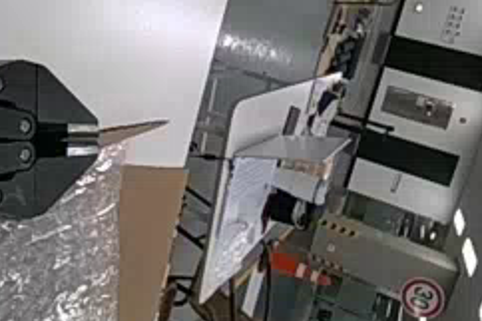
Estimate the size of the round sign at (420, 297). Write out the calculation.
True size ≈ 43.2 cm
Endpoints: (403, 297), (445, 297)
Size in the image = 445 - 403 = 42 px
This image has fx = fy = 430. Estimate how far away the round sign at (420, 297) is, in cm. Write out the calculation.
Depth = focal length * true size / size in the image = 430 * 43.2 / 42 = 442.3 cm
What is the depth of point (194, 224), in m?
2.83
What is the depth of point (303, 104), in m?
1.59
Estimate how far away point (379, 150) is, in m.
10.32
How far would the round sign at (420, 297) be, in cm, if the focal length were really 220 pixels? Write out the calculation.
Depth = focal length * true size / size in the image = 220 * 43.2 / 42 = 226.3 cm
